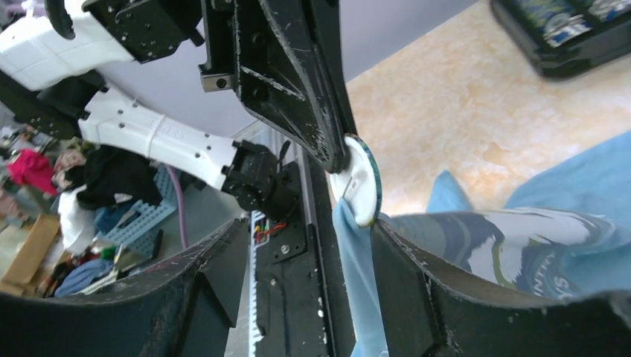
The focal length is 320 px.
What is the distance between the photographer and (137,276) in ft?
0.272

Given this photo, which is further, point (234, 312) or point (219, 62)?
point (219, 62)

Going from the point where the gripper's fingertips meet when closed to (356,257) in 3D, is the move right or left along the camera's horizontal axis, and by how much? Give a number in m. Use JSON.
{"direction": "right", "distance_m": 0.022}

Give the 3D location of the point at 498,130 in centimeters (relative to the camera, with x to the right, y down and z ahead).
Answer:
(24.4, -6.7, 42.8)

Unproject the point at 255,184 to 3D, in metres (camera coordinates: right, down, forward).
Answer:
(-0.086, 0.006, 0.462)

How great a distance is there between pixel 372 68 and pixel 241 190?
38.4 centimetres

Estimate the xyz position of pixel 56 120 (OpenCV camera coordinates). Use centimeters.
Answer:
(-31.2, -7.3, 38.3)

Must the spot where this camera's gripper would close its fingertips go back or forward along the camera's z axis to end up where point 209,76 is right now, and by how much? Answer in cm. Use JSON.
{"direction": "forward", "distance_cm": 3.3}

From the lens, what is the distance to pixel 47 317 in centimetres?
4.2

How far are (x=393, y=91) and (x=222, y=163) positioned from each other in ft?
1.095

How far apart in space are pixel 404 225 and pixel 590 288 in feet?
0.819

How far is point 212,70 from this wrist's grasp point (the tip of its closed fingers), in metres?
0.106

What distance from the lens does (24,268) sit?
1.150m

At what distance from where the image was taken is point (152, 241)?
77.3cm

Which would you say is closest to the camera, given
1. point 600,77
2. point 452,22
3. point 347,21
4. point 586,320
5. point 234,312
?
point 586,320

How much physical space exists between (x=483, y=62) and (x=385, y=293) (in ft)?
1.664

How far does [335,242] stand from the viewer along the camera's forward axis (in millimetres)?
486

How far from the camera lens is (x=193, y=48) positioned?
2.136 feet

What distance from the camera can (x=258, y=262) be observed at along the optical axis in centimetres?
53.8

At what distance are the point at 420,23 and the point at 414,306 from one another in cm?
69.7

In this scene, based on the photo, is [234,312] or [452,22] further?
[452,22]

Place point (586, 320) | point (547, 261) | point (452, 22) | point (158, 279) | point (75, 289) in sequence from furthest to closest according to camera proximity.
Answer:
point (75, 289) → point (452, 22) → point (547, 261) → point (158, 279) → point (586, 320)

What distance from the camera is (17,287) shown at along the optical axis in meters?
1.125

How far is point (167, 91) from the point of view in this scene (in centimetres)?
71.2

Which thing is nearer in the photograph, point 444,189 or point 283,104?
point 283,104

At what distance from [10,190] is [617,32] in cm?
364.4

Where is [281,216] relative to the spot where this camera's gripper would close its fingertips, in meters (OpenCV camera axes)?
(-0.053, 0.039, 0.392)
